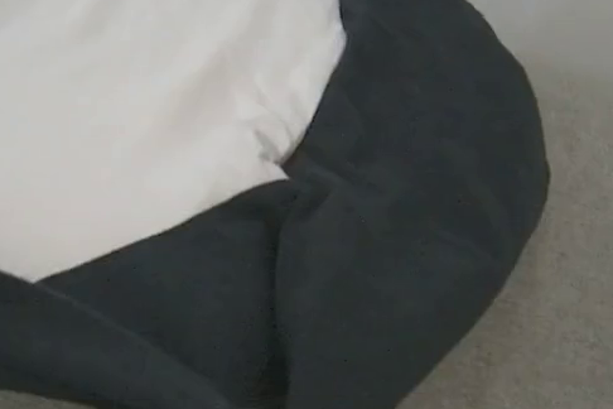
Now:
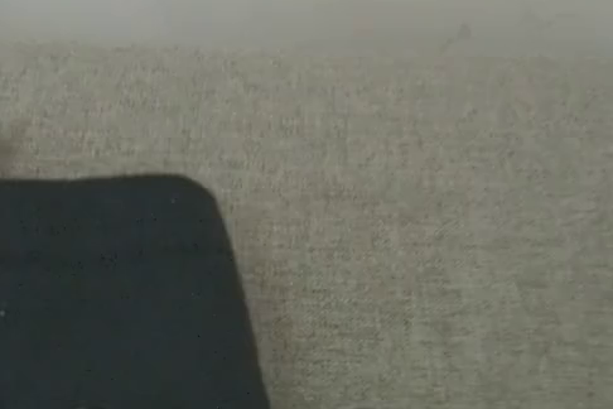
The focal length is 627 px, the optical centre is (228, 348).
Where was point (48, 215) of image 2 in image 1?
[393, 33]
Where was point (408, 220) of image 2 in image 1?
[562, 101]
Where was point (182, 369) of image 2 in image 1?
[452, 98]
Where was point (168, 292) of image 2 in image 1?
[447, 73]
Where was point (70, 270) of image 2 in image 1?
[402, 54]
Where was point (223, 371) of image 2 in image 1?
[470, 104]
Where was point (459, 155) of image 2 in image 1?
[596, 86]
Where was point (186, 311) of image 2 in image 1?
[455, 81]
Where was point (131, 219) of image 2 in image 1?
[432, 45]
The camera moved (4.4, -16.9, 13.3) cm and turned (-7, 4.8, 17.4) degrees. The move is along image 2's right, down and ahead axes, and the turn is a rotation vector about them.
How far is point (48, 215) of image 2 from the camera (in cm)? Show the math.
In image 1: (393, 33)
Lens distortion: small
Corrected for the turn = (393, 33) rotated by (7, -4.8, -17.4) degrees = (230, -94)
Parallax in y = -94 - 215 = -309 px
Pixels from centre = -94 - 348 = -442 px
Depth = (focal length * move down - pixels from centre * move ahead) / parallax = (627 * (-16.9) - (-442) * 13.3) / (-309) = (-10596.3 - (-5878.6)) / (-309) = -4717.7 / (-309) = 15.3 cm
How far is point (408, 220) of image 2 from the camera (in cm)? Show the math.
In image 1: (562, 101)
Lens distortion: small
Corrected for the turn = (562, 101) rotated by (7, -4.8, -17.4) degrees = (416, -66)
Parallax in y = -66 - 220 = -286 px
Pixels from centre = -66 - 348 = -414 px
Depth = (focal length * move down - pixels from centre * move ahead) / parallax = (627 * (-16.9) - (-414) * 13.3) / (-286) = (-10596.3 - (-5506.2)) / (-286) = -5090.1 / (-286) = 17.8 cm
